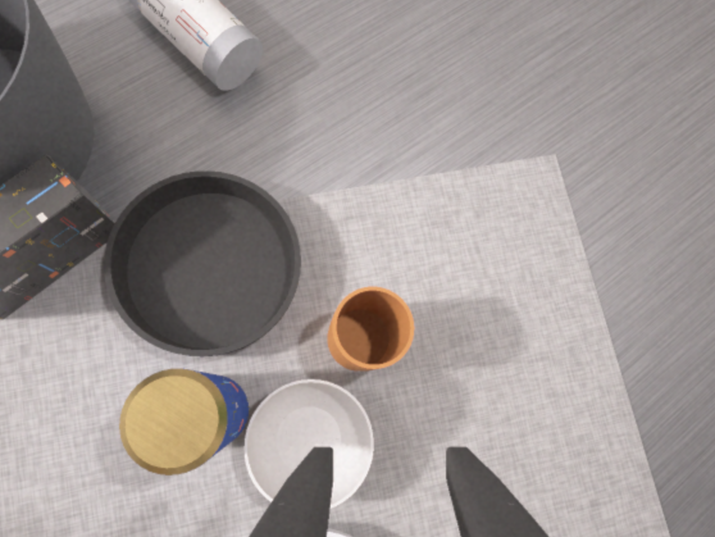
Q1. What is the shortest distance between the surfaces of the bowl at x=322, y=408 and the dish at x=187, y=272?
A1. 1.5 inches

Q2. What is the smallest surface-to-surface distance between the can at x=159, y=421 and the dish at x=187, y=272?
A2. 0.5 inches

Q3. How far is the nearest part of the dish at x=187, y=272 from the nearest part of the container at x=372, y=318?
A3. 1.3 inches

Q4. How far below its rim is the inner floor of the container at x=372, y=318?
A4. 3.0 inches

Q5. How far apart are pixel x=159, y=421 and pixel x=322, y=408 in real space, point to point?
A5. 6.2 inches

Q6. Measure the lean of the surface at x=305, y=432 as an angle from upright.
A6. 90°

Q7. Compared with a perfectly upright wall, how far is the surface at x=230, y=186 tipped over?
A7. 7°

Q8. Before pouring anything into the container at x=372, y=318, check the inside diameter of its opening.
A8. 1.9 inches

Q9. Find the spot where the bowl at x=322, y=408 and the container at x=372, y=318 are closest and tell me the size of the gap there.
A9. 0.6 inches

